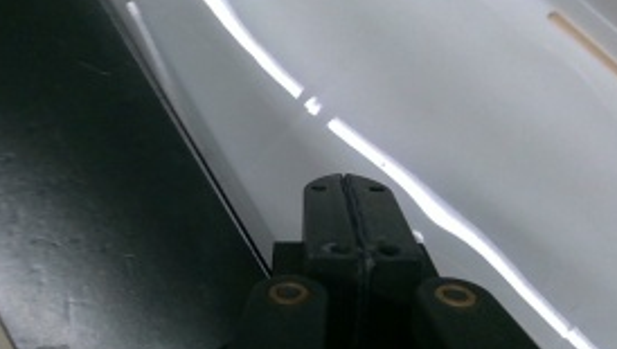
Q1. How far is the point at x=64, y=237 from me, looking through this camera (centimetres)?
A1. 11.0

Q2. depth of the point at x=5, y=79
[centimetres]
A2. 11.5

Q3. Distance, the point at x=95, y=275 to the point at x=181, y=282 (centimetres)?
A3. 2.5

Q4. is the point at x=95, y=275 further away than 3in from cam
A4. yes

